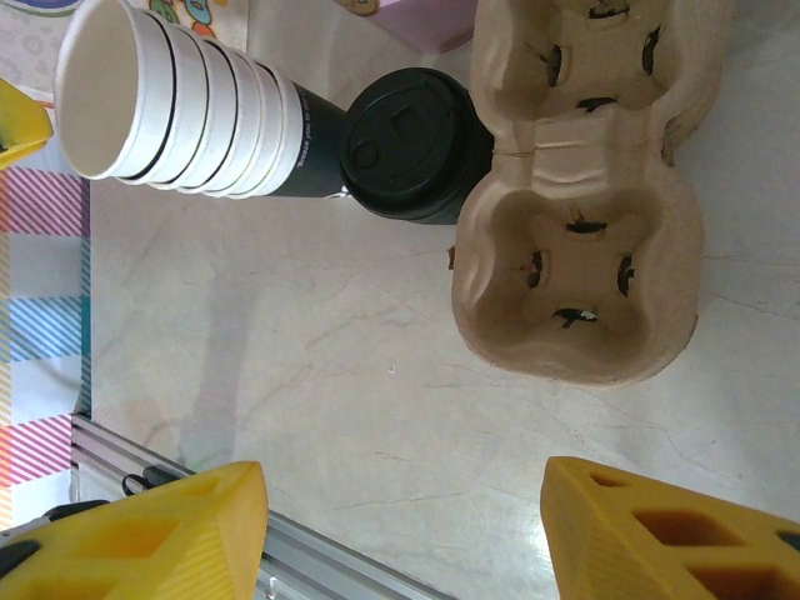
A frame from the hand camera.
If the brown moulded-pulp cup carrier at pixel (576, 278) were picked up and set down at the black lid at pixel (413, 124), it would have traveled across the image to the left.
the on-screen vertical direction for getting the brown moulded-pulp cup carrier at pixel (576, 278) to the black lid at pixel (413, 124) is up
